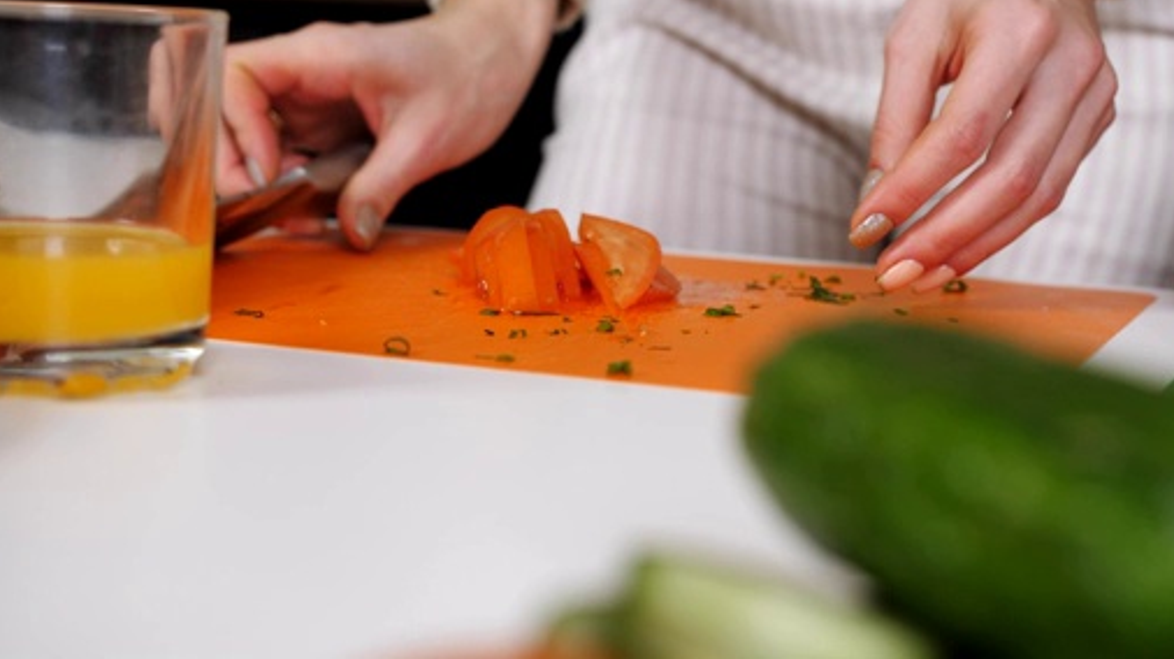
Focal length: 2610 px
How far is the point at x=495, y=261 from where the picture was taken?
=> 40.4 in
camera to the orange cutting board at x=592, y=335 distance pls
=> 38.5 in
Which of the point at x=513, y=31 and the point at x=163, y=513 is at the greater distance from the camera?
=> The point at x=513, y=31
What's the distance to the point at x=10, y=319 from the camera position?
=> 33.8 in
